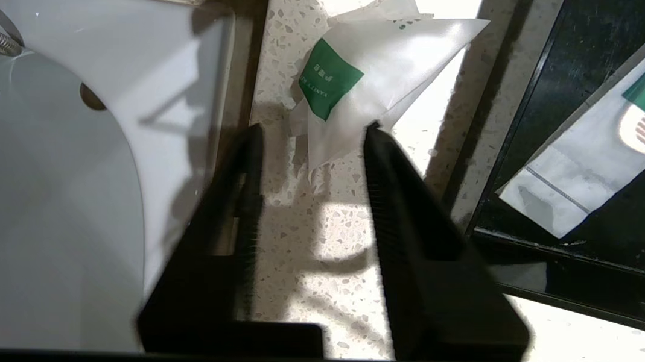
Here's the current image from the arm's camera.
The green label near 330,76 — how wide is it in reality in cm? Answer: 2.1 centimeters
